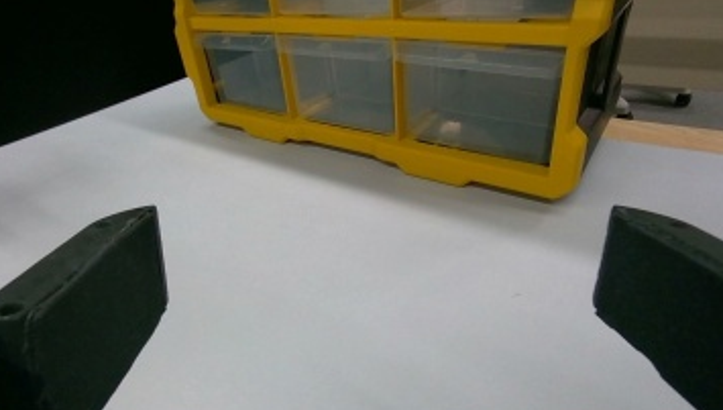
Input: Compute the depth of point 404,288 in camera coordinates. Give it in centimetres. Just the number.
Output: 25.5
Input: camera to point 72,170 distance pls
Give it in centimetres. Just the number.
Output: 43.0
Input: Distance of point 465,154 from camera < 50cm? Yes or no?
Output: Yes
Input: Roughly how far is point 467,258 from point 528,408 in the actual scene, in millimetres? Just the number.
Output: 99
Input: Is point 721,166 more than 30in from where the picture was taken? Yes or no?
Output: No
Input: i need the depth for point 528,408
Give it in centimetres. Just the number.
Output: 19.0
